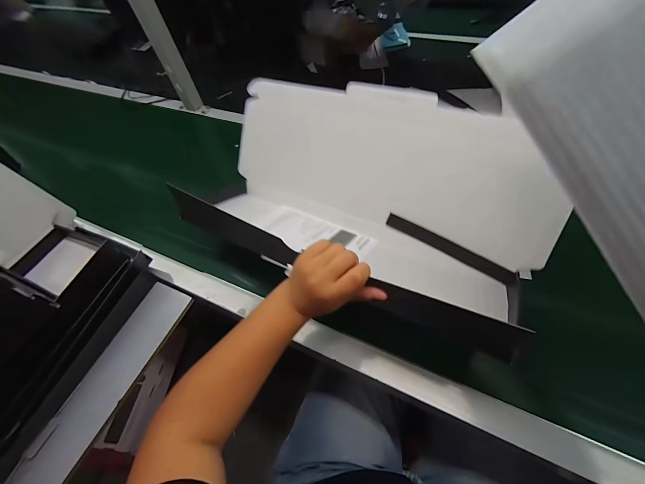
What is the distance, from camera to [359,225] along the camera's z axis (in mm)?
536

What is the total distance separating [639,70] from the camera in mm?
179

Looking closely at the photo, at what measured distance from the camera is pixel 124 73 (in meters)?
1.128

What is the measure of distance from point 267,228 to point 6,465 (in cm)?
44.3

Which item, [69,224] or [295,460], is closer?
[295,460]

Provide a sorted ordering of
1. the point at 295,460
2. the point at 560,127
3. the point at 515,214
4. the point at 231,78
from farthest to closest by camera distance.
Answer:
the point at 231,78
the point at 295,460
the point at 515,214
the point at 560,127

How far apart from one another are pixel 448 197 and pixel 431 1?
62.4 cm

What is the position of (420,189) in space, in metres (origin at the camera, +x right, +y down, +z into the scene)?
(0.166, -0.089, 0.495)

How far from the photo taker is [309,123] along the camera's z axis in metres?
0.538

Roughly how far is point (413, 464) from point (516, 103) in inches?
23.36

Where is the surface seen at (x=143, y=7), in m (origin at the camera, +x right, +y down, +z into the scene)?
(-0.384, -0.503, 0.628)

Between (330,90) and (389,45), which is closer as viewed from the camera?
(330,90)

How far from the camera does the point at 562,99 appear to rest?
19.9 centimetres

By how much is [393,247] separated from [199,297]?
1.102 ft

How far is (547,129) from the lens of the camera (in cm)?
20.8

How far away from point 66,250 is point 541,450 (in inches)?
33.12

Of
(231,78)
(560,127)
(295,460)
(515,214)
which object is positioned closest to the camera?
(560,127)

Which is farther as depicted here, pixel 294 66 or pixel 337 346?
pixel 294 66

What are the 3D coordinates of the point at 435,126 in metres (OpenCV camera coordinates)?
(0.177, -0.181, 0.459)

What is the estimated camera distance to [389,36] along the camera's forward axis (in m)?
0.861

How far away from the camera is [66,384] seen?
401 millimetres

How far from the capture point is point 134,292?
0.476 meters

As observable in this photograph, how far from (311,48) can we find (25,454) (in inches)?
39.61
